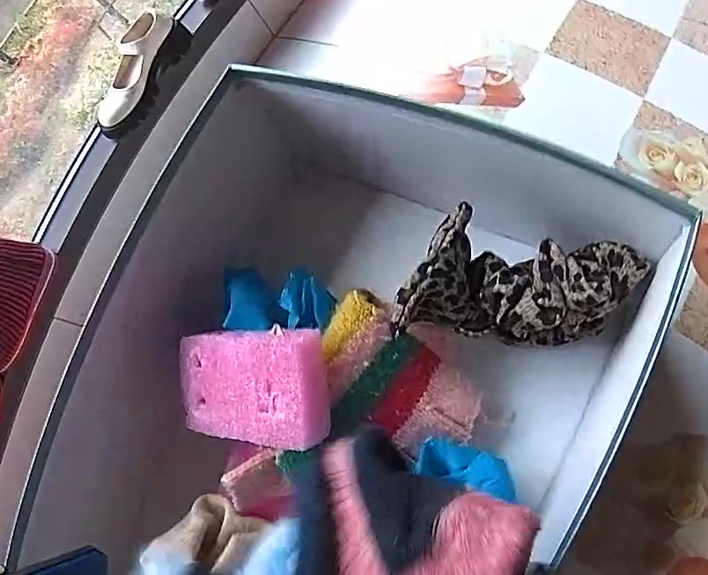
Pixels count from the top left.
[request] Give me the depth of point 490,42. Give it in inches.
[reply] The depth is 12.3 in.
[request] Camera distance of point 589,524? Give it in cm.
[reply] 22.2 cm.
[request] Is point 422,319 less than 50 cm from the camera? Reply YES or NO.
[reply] YES
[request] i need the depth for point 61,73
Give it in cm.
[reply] Roughly 222.2 cm from the viewpoint.
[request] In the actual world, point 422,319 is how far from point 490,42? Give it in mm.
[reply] About 200 mm.
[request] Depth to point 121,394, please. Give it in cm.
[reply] Point 121,394 sits about 24.0 cm away.
